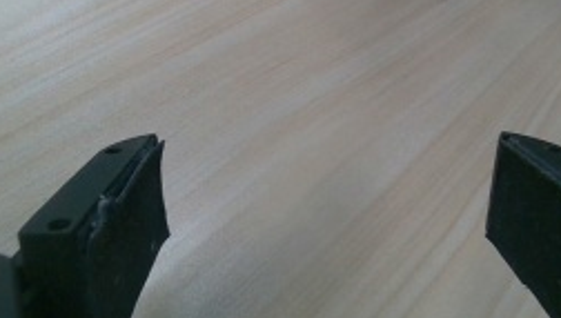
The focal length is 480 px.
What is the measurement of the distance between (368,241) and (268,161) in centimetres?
3.8

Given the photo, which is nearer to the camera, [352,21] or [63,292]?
[63,292]

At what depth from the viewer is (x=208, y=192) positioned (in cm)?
13.8

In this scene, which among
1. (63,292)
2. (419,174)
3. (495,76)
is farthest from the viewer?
(495,76)

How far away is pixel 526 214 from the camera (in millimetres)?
86

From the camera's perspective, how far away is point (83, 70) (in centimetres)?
15.3

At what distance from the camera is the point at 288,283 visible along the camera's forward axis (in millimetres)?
129

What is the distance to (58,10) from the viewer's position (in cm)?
16.5

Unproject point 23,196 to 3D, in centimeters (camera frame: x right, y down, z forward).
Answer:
(-6.8, 1.0, 12.7)

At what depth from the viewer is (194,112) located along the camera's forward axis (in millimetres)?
153

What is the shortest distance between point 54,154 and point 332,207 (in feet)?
0.27

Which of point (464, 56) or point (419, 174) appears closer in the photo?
point (419, 174)

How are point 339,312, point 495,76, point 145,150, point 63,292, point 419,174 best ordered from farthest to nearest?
point 495,76 > point 419,174 > point 339,312 > point 145,150 > point 63,292

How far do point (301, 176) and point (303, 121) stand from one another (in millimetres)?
22

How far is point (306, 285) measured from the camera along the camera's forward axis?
130 mm

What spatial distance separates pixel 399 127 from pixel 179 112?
0.07 metres

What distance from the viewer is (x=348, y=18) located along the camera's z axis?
0.636ft

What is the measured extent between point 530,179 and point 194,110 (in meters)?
0.10

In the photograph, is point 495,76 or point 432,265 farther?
point 495,76

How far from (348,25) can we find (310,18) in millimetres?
16

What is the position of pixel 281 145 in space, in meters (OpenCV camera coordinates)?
(0.000, -0.004, 0.153)

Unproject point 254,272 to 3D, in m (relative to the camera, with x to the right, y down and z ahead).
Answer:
(-0.007, 0.030, 0.129)

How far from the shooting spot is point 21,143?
0.14 m
